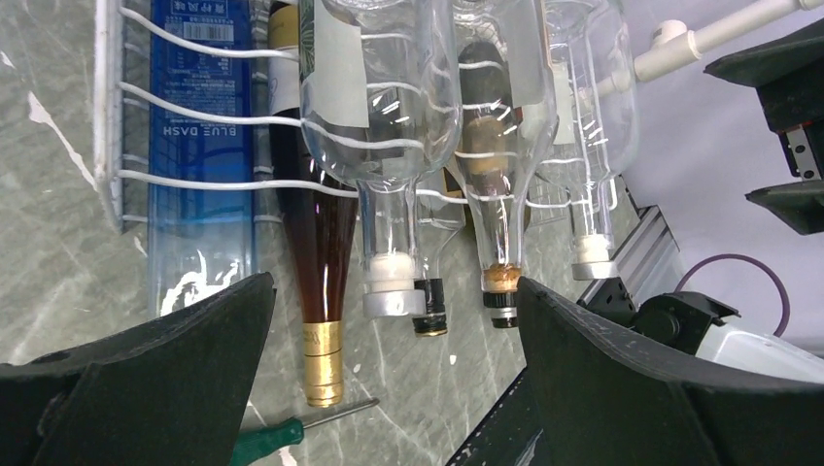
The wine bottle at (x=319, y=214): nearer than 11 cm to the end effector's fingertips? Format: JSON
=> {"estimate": false}
